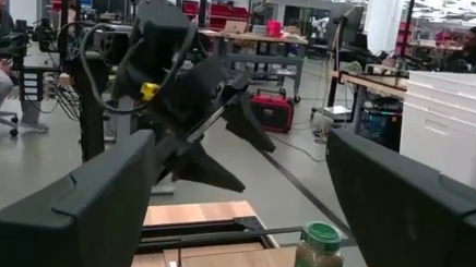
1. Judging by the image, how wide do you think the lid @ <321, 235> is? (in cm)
4.1 centimeters
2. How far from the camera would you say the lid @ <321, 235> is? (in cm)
42.4 centimeters
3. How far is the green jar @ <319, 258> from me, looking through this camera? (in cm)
41.5 centimeters
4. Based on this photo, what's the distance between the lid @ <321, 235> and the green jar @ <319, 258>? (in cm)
2.6 centimeters
